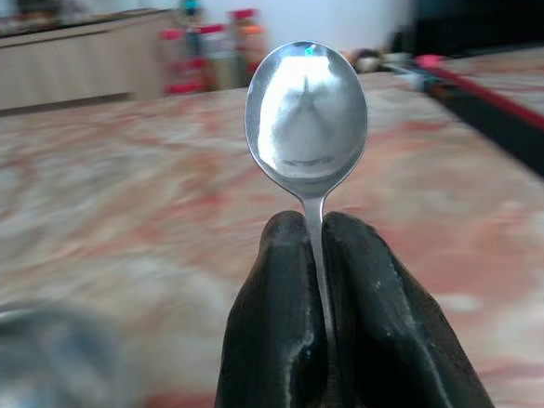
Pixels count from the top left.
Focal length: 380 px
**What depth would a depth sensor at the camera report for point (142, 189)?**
Close to 44.5 cm.

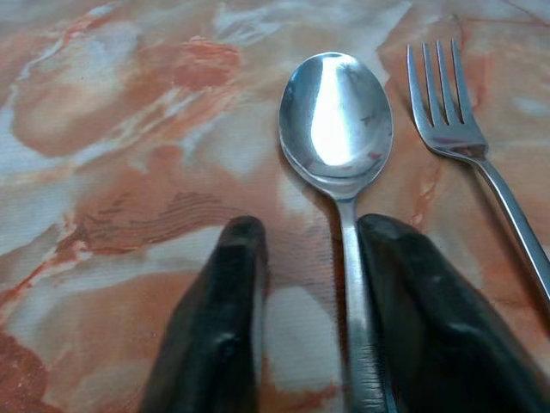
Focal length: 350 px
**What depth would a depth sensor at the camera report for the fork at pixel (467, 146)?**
Close to 12.7 cm.

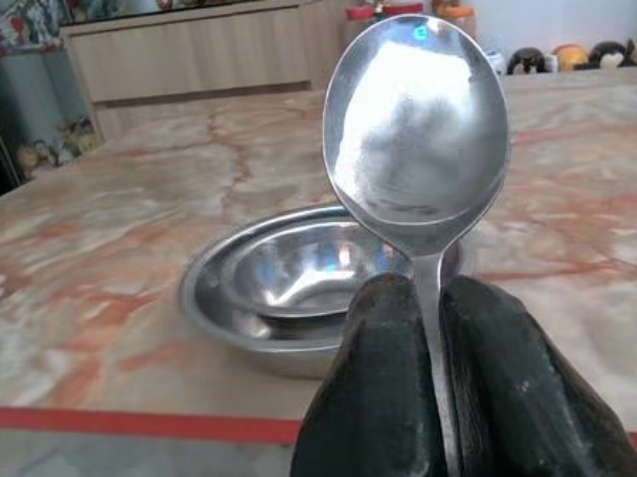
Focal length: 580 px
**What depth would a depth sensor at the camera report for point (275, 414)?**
Close to 29.3 cm.

